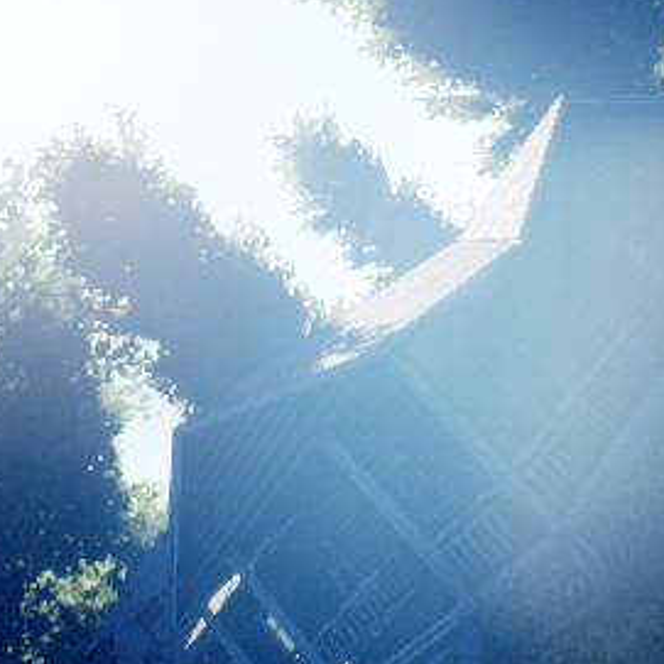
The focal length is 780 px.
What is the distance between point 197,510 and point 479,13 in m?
17.5

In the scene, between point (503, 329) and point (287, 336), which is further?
point (287, 336)

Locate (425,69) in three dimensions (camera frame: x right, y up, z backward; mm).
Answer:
(3518, 9873, -28061)

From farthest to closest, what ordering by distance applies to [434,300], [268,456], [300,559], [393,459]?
[300,559] → [393,459] → [268,456] → [434,300]

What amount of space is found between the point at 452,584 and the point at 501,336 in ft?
18.0

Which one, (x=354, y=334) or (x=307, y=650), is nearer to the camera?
(x=354, y=334)

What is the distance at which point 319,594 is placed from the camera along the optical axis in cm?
2496

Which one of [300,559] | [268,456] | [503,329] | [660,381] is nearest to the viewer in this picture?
[660,381]

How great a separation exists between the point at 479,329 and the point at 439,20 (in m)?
12.3

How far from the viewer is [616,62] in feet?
81.6

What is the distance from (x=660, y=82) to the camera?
70.6 feet

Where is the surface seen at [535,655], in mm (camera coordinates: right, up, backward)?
(2942, -4490, -12399)

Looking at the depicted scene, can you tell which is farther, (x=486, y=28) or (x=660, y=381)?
(x=486, y=28)

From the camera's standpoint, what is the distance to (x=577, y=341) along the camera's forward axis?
1583 cm

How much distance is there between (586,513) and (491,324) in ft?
18.7

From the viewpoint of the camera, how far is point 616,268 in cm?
1609

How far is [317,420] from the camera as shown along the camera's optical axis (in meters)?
13.9

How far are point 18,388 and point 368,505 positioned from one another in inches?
521

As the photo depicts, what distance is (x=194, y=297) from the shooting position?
27.2 m

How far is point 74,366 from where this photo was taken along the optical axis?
1023 inches

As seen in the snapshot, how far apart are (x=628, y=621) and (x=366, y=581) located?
38.8 feet

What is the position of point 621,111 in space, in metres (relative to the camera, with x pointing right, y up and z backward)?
(7.98, 6.11, -20.77)

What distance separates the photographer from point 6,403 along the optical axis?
29185 mm
